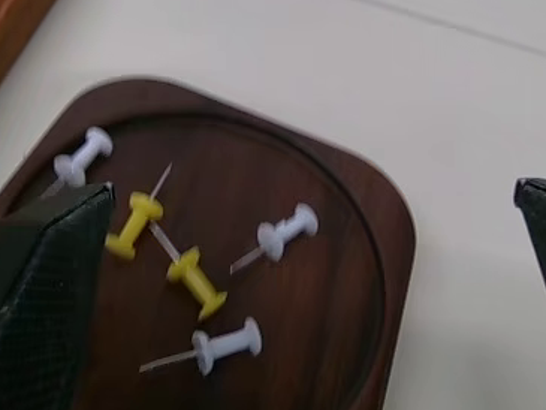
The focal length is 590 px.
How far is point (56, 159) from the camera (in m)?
0.14
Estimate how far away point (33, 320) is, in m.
0.07
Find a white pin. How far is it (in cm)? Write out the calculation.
Location: (273, 237)
Edge pixels: (231, 268), (313, 211)
Apparent span = √((313 − 231)² + (268 − 211)²) = 100 px
Physical span ≈ 2.5 cm
Distance = focal length × physical span ÷ apparent span = 590 × 2.5 ÷ 100 = 14.8 cm
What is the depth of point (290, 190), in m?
0.15
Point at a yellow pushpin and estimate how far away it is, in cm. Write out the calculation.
Location: (147, 208)
Edge pixels: (116, 256), (171, 163)
Apparent span = √((171 − 116)² + (256 − 163)²) = 108 px
Physical span ≈ 2.8 cm
Distance = focal length × physical span ÷ apparent span = 590 × 2.8 ÷ 108 = 15.3 cm
